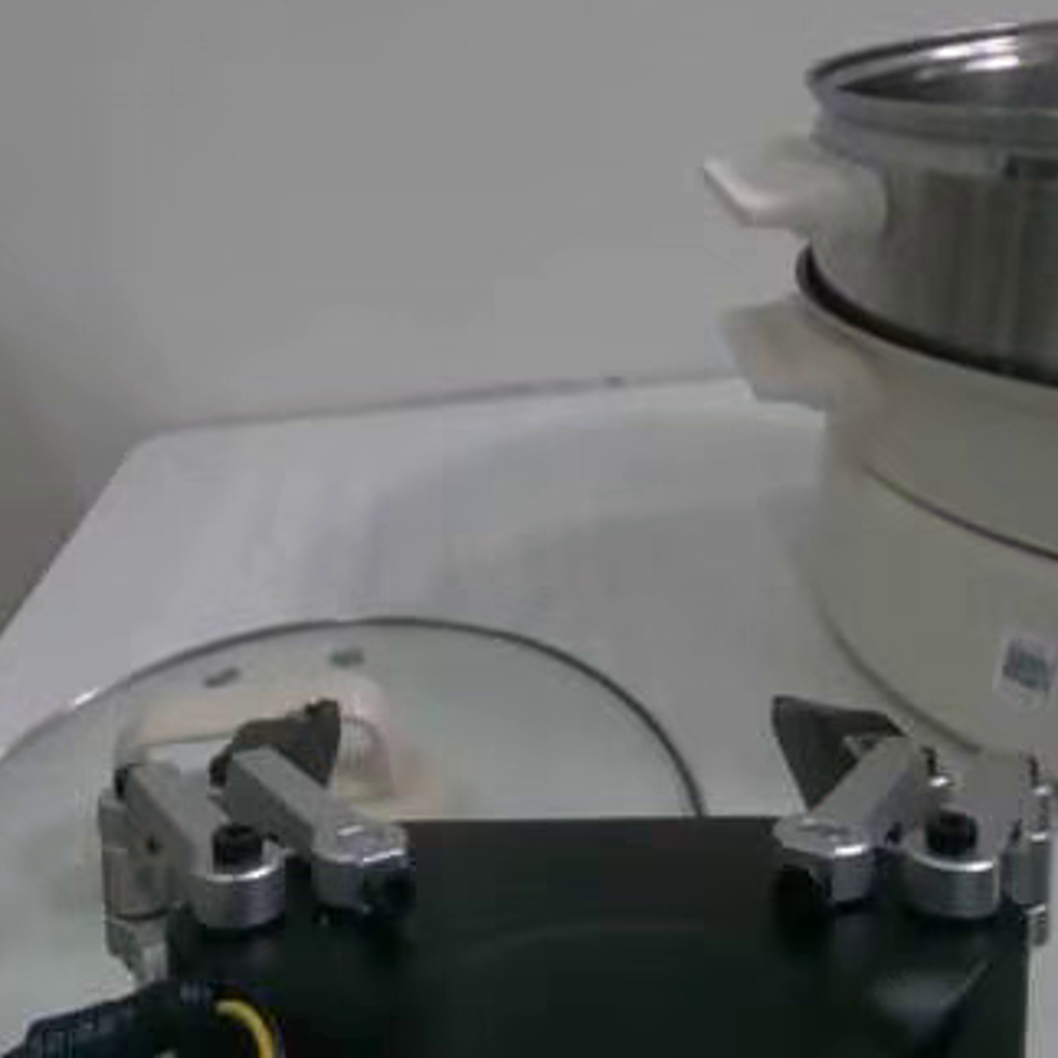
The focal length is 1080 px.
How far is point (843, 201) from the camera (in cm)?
33.6
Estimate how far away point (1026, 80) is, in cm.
44.3
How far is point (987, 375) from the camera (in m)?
0.305
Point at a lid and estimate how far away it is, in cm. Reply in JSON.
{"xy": [489, 728], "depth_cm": 40.9}
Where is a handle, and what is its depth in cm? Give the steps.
Location: (791, 188)
Edges: (712, 189), (882, 189)
Apparent span = 882 - 712 = 170 px
Actual span ≈ 5.4 cm
Distance = focal length · actual span / apparent span = 1080 · 5.4 / 170 = 34.3 cm
